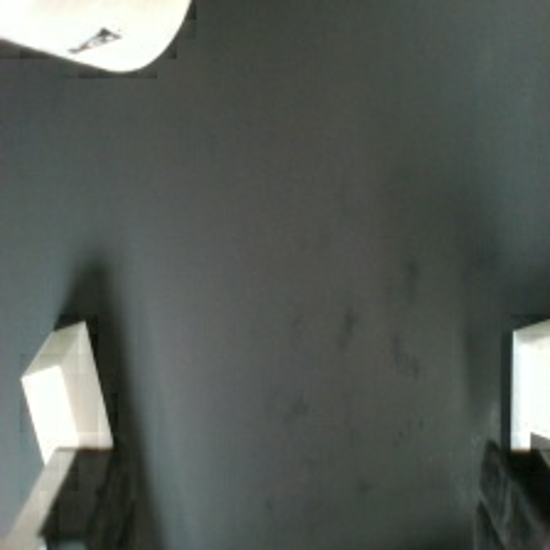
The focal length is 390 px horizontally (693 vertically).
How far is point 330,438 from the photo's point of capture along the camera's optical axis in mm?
243

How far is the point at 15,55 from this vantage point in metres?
0.194

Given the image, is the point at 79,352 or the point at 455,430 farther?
the point at 455,430

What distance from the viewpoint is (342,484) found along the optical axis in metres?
0.251

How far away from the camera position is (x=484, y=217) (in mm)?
218

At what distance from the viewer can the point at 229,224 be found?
0.214m

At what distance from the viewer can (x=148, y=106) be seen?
201 millimetres

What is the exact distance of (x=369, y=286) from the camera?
0.735ft

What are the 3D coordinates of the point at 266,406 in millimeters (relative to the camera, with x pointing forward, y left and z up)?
(238, 8, -47)

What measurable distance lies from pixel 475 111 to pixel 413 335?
0.077 metres

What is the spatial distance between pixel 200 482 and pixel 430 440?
147 mm

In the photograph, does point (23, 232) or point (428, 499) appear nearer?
point (23, 232)

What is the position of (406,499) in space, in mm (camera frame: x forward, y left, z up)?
(254, -83, -84)

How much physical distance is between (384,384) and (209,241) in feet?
0.379

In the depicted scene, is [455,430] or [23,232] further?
[455,430]

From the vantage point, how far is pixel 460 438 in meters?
0.246

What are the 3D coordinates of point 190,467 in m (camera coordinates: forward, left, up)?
(0.245, 0.056, -0.070)

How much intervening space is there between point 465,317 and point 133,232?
0.631ft

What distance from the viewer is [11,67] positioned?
0.195 m

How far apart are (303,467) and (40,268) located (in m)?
0.167

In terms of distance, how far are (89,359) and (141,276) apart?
0.039 m
